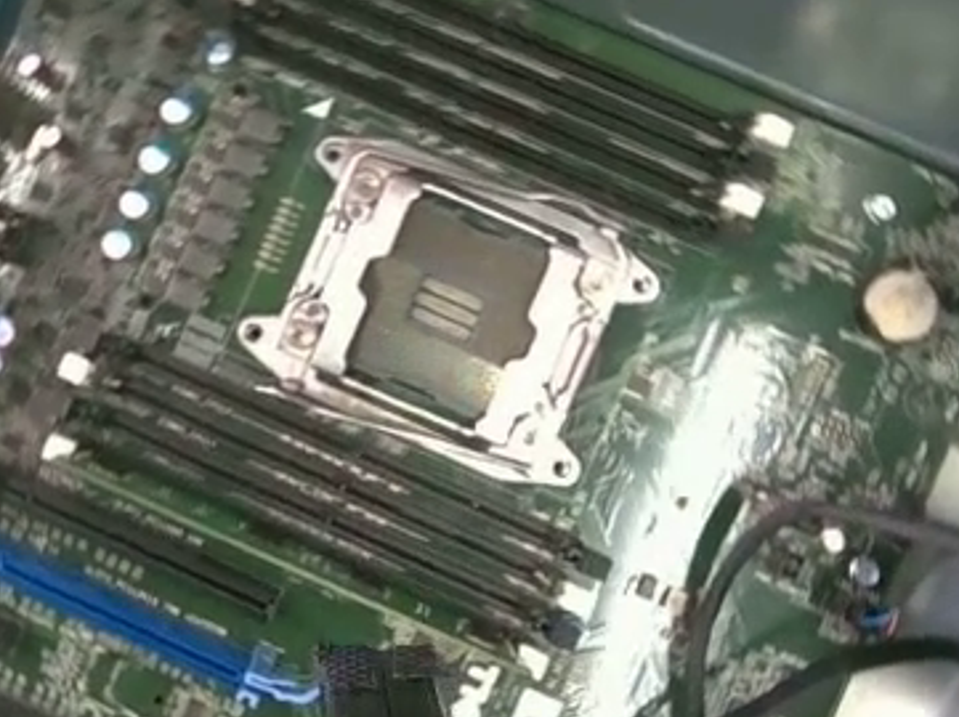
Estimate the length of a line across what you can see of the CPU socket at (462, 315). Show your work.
Real span ≈ 8.5 cm
Edge pixels: (311, 249), (588, 371)
Apparent span = √((588 - 311)² + (371 - 249)²) = 303 px
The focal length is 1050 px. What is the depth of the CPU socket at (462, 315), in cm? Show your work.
Distance = focal length · real span / apparent span = 1050 · 8.5 / 303 = 29.5 cm
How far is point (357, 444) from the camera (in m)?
0.294
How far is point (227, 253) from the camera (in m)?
0.300
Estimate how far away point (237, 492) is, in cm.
29.8
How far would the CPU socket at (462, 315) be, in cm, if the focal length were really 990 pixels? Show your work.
Distance = focal length · real span / apparent span = 990 · 8.5 / 303 = 27.8 cm
